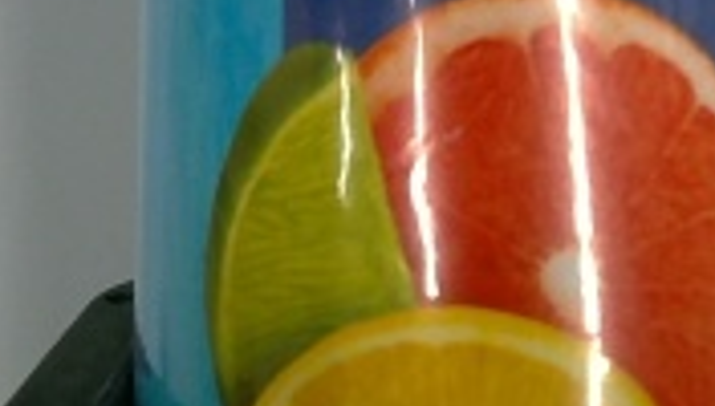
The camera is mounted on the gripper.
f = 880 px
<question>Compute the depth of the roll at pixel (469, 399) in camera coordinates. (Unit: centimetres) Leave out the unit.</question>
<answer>6.1</answer>
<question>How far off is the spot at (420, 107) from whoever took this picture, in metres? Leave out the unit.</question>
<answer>0.066</answer>
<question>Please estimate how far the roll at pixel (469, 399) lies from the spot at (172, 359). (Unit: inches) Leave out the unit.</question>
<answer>1.0</answer>
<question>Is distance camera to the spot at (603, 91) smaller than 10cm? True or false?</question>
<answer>true</answer>
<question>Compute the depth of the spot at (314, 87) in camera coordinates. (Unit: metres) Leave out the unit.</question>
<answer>0.068</answer>
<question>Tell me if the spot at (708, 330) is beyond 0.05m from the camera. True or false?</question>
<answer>true</answer>
